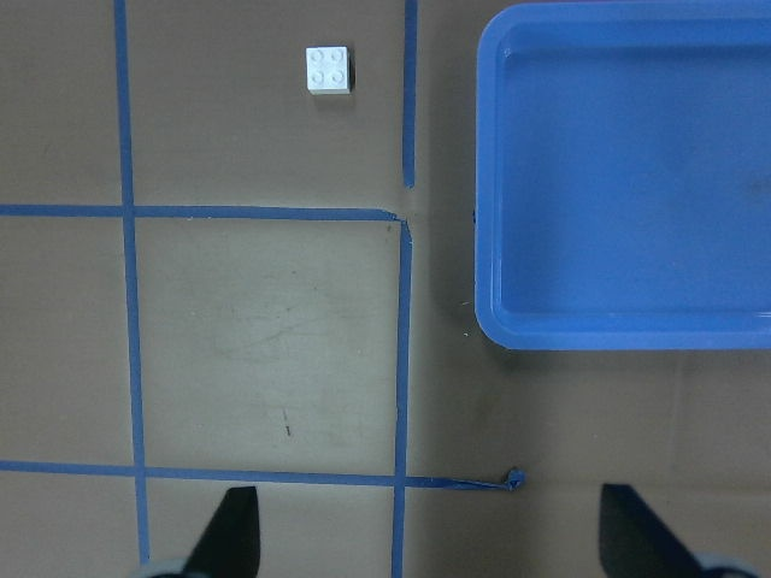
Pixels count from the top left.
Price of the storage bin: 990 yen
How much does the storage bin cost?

The storage bin costs 990 yen.

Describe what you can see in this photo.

A small white toy brick with four studs and a blue plastic tray sit on a brownish-grey surface. Strips of blue tape mark out a grid on the surface. Two dark gripper fingers show at the bottom edge.

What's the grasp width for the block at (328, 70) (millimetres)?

around 38 mm

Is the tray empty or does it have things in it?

It looks empty.

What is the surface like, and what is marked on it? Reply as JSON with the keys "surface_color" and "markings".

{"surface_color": "brownish grey", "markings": "blue tape lines forming a grid"}

